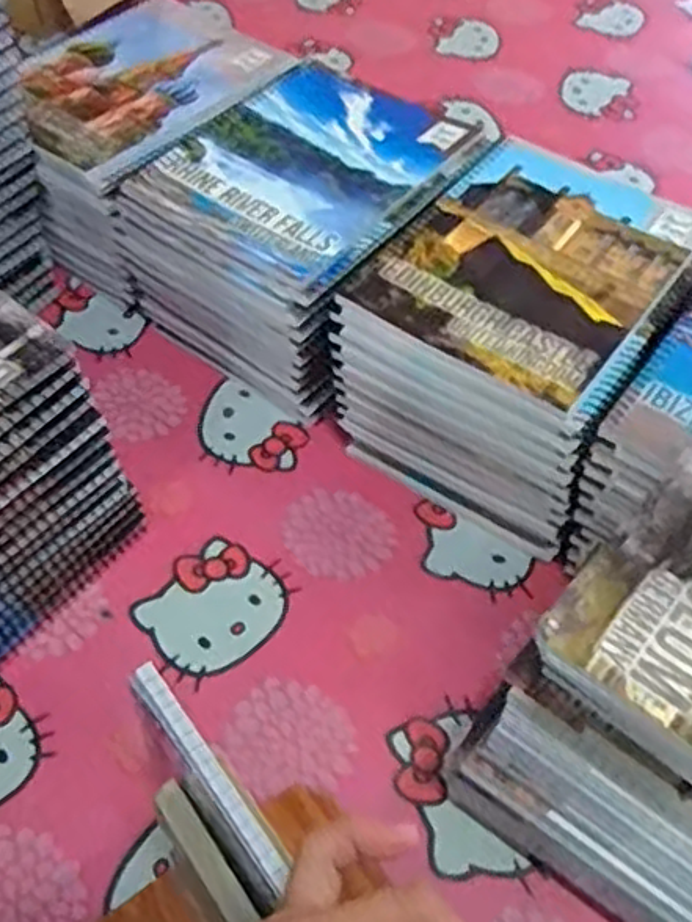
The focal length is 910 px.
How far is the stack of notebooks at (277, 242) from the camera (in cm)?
63.3
